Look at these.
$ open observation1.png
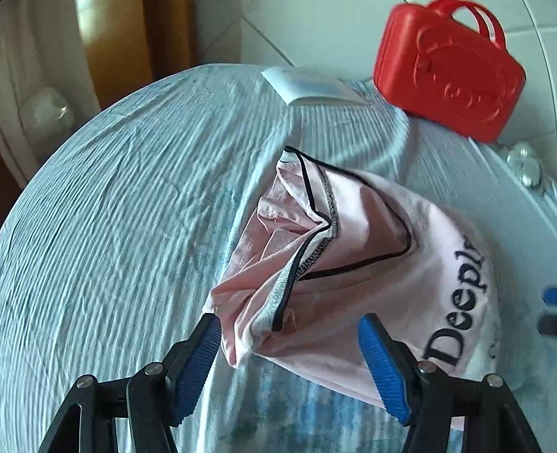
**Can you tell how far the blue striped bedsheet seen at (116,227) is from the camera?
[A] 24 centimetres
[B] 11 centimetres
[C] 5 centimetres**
A

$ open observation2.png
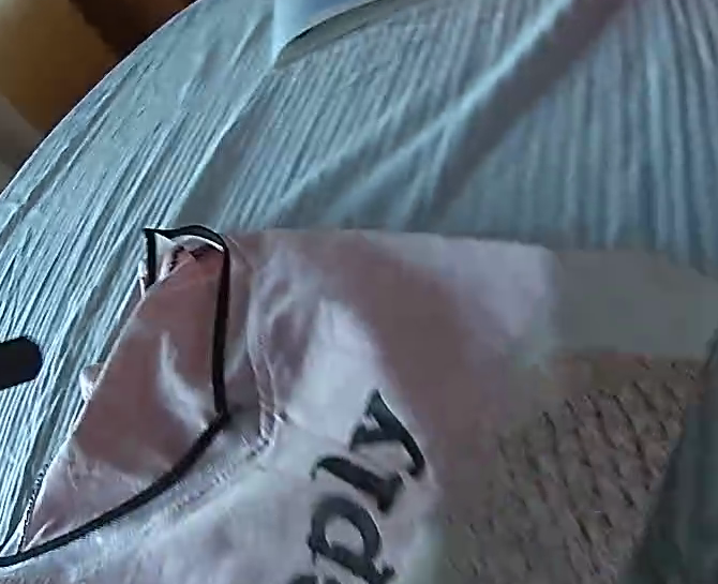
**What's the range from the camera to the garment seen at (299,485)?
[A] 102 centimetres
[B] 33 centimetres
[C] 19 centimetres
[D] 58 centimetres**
C

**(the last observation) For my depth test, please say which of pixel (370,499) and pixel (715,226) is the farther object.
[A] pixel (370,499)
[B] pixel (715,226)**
B

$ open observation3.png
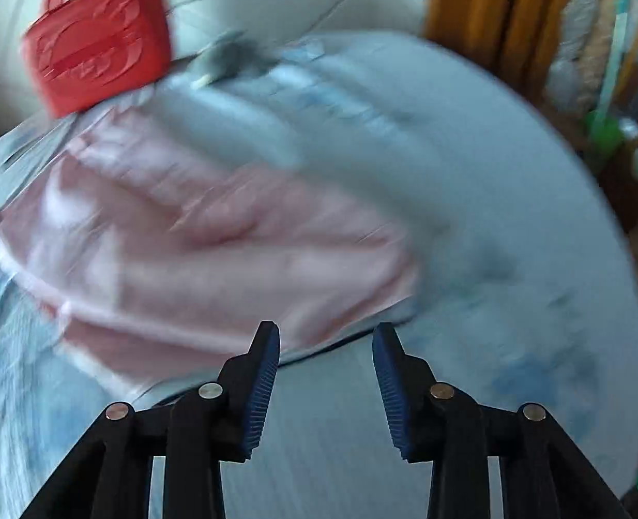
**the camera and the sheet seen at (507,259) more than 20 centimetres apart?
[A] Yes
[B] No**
A

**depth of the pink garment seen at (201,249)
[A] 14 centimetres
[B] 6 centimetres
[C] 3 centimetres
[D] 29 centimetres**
D

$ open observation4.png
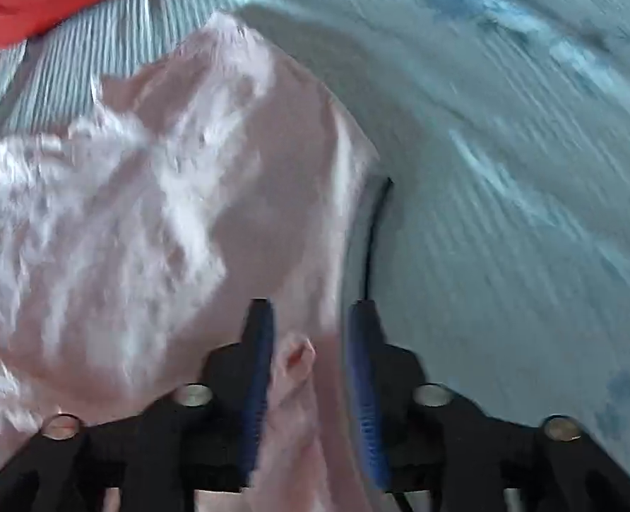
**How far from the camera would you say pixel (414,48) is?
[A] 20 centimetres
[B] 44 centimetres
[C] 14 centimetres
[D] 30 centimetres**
D

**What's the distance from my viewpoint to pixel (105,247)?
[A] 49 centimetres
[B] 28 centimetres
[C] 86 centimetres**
B

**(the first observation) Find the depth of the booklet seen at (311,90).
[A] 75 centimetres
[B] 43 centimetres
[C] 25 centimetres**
B

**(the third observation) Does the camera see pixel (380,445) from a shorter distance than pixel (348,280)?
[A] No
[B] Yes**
B

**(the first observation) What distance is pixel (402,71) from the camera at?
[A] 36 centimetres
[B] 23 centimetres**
A

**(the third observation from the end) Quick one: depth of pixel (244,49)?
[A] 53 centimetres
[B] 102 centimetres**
A

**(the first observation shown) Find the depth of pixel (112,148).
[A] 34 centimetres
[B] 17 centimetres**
A

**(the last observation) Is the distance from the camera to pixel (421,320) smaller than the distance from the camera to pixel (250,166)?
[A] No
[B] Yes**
B

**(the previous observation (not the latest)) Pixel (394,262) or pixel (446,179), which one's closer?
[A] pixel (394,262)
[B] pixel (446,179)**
A

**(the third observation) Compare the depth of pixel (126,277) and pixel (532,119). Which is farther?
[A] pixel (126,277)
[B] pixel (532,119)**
B

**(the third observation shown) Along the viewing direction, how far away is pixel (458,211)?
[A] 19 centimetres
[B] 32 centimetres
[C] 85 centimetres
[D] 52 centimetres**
B

